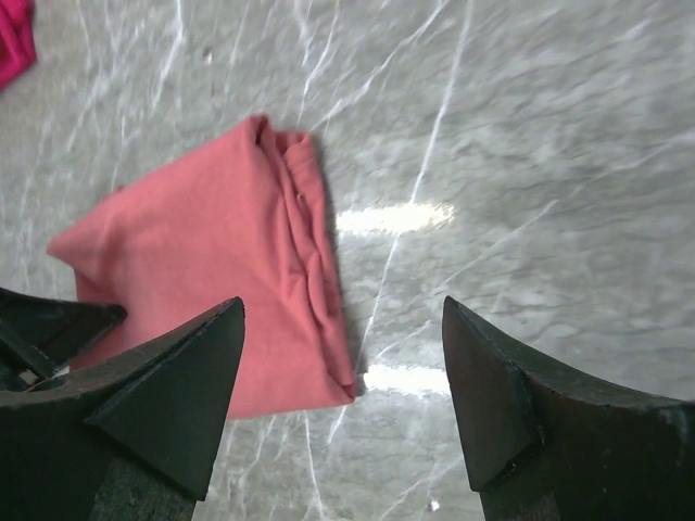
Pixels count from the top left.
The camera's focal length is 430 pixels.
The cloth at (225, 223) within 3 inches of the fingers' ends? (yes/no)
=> no
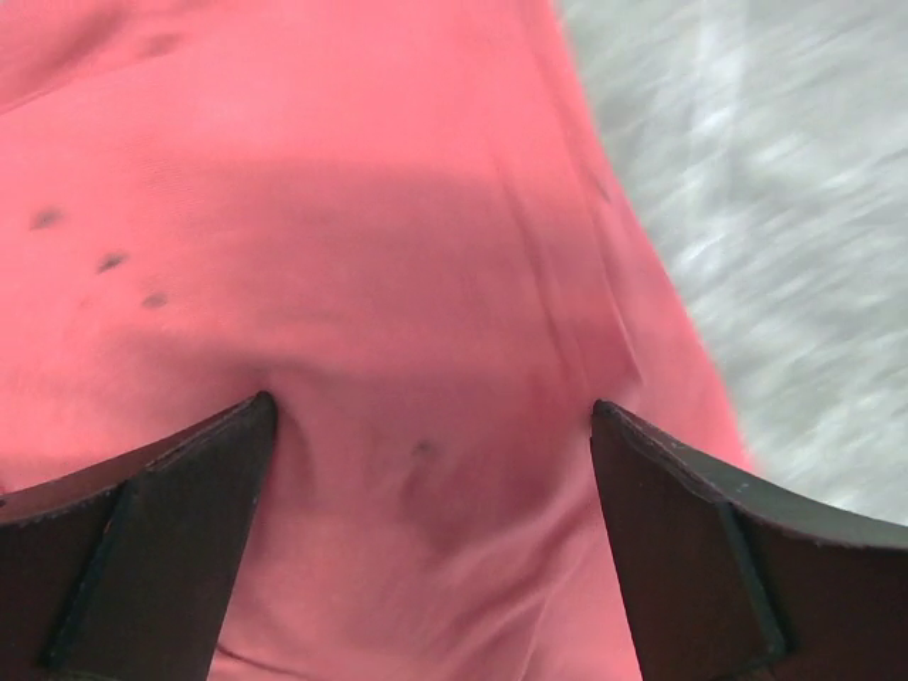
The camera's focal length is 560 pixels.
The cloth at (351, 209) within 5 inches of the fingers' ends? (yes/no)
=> yes
